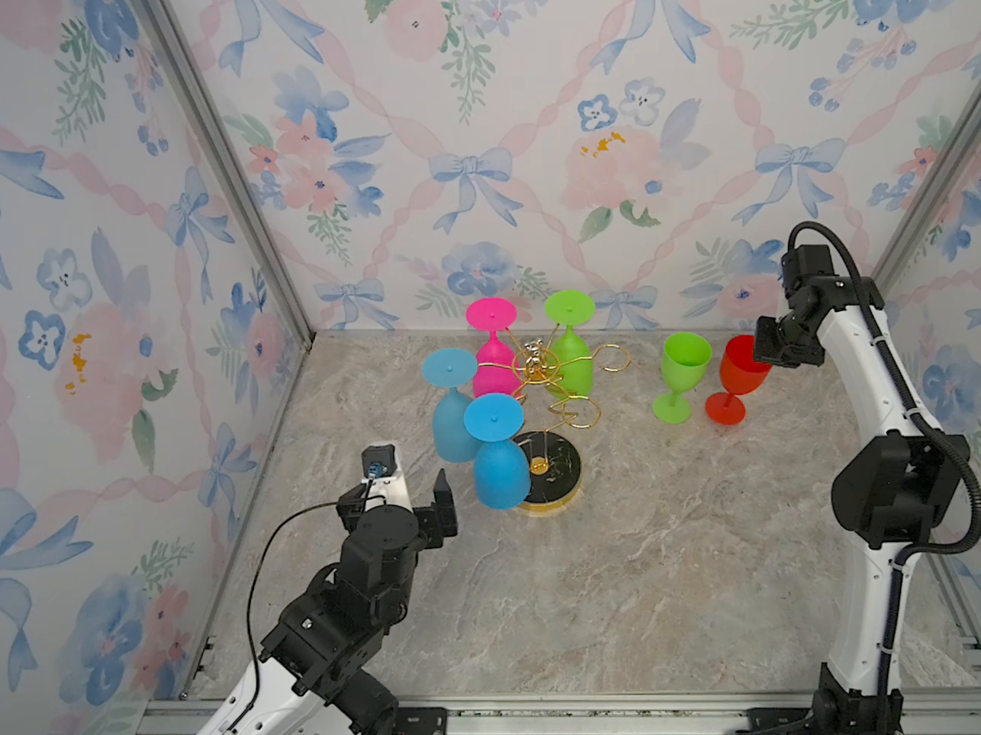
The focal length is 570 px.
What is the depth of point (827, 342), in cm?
69.0
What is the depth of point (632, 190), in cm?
101.7
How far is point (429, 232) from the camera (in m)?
1.075
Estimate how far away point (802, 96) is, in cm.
89.7
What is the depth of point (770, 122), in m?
0.925
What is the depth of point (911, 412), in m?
0.587
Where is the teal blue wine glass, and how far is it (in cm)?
(451, 369), 77.3 cm
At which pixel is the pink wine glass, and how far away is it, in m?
(497, 370), 0.775 m
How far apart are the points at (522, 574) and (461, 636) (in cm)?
12.9
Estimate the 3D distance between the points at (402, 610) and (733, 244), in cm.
89.1
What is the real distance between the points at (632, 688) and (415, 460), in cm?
51.8
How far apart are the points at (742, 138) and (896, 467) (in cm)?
62.1
